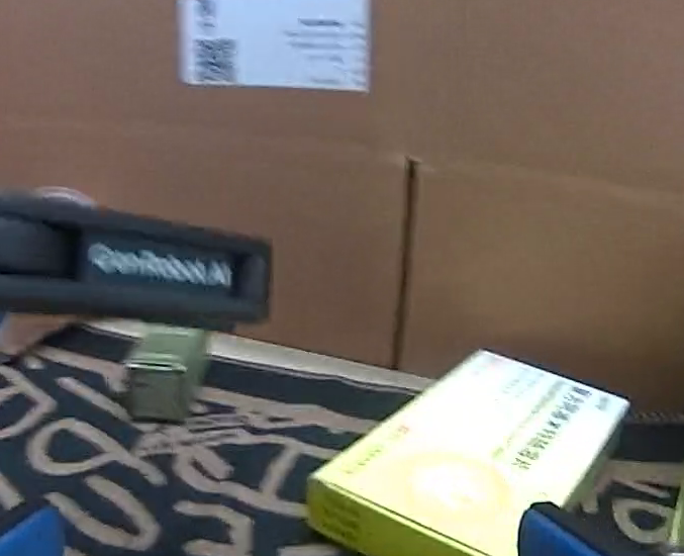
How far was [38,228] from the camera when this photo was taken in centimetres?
14.2

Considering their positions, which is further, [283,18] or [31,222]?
[283,18]

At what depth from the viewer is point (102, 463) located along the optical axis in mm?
270

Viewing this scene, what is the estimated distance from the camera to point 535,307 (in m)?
0.30

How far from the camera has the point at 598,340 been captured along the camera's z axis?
0.977ft

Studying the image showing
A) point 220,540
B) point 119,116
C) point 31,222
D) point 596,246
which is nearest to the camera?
point 31,222

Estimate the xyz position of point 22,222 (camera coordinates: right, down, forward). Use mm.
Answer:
(-63, -12, 139)

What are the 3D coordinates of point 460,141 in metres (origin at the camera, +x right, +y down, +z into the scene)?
(0.046, -0.054, 0.290)

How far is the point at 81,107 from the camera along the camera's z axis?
1.117ft

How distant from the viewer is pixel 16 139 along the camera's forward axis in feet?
1.17

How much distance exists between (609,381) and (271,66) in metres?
0.19

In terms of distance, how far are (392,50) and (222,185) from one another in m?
0.10

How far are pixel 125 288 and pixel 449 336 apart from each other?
190mm

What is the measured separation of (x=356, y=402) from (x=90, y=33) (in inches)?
8.21

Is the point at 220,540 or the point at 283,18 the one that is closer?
the point at 220,540

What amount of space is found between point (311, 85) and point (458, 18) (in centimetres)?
6.7

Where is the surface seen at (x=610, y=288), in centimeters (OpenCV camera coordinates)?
(10.7, 0.3, 28.8)

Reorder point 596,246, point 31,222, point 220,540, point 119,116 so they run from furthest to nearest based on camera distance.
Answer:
point 119,116 > point 596,246 > point 220,540 > point 31,222

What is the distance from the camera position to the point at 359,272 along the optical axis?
1.060ft

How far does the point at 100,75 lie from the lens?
33.1 cm

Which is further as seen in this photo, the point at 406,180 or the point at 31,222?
the point at 406,180

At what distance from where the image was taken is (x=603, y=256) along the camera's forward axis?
0.933 feet

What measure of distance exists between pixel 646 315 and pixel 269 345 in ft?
0.56
